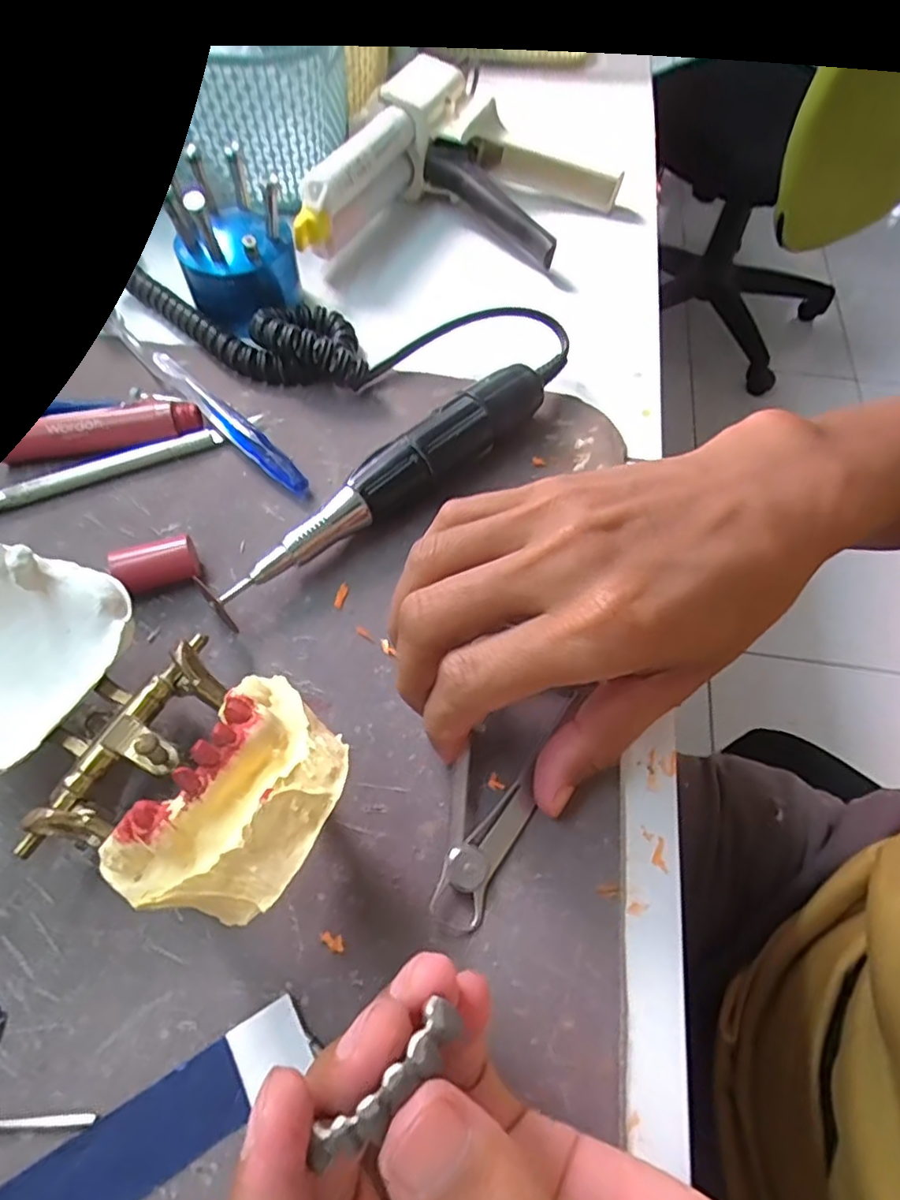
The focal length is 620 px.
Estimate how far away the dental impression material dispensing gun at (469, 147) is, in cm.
36.3
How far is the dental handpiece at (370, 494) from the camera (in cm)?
26.4
